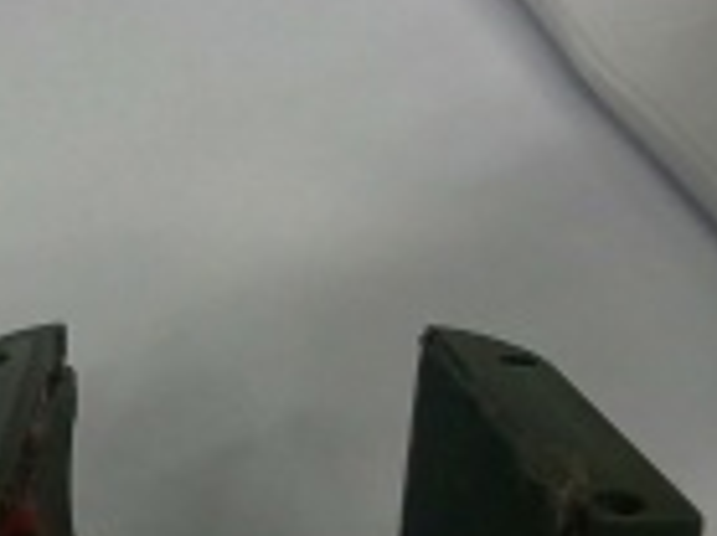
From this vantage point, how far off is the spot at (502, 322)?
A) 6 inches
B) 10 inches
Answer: A
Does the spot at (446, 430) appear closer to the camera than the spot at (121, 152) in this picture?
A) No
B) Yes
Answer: B
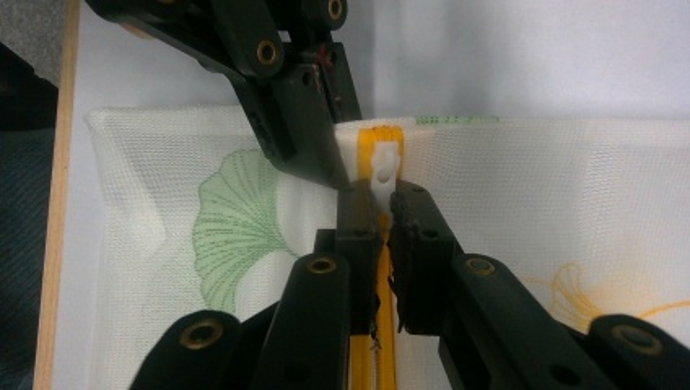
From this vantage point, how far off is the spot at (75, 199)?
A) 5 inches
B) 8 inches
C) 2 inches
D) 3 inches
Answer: A
